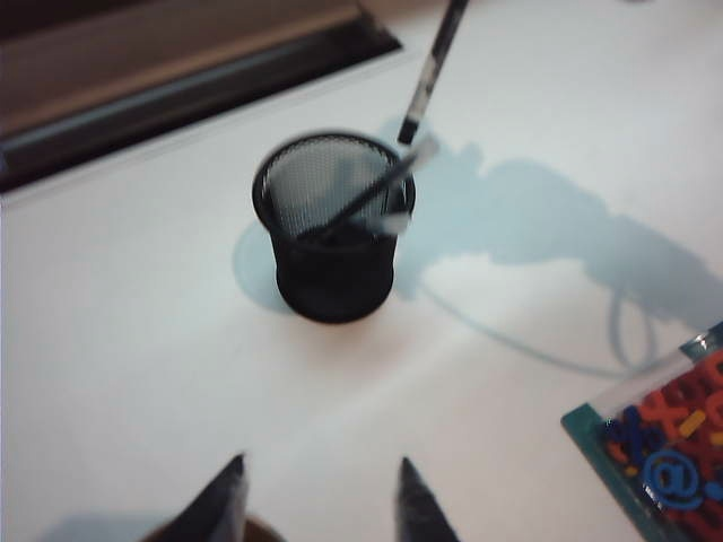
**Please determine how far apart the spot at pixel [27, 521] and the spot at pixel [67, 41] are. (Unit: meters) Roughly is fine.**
0.36

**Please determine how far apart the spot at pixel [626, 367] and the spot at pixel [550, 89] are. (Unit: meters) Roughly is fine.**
0.27

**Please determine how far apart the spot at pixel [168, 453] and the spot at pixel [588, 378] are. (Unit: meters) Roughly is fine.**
0.26

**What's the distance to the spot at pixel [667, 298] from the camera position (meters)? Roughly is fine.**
0.37

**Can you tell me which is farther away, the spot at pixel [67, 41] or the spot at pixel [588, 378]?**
spot at pixel [67, 41]

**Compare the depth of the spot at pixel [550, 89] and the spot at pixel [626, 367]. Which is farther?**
spot at pixel [550, 89]

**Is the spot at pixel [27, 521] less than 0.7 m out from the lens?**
Yep

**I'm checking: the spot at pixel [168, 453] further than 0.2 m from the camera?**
Yep

